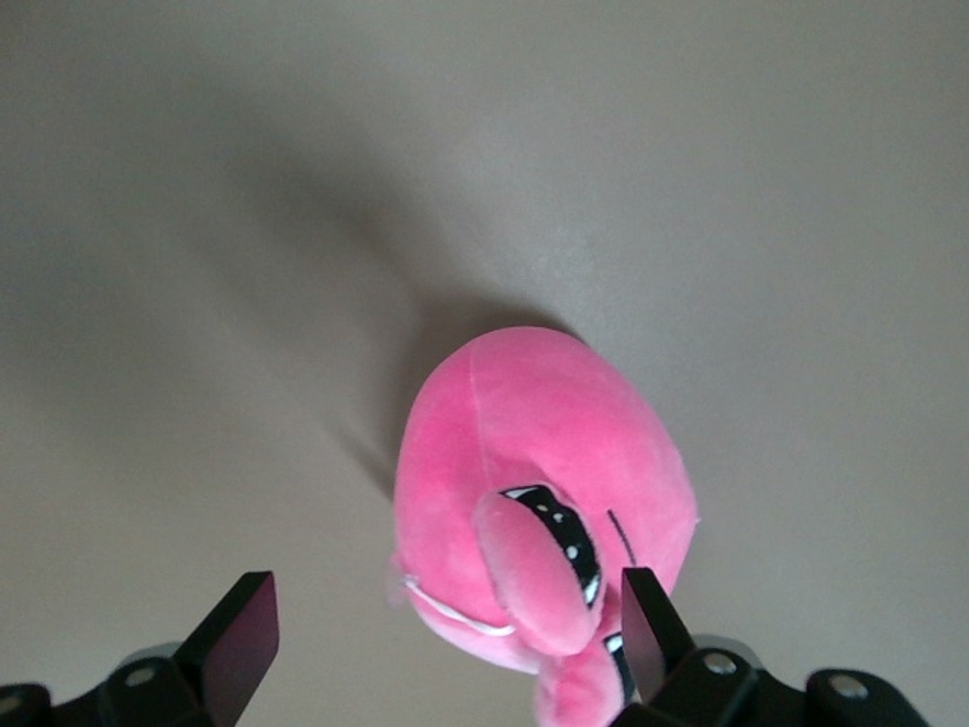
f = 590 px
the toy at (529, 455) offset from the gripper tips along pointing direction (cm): 8.4
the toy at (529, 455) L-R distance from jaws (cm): 2.9 right
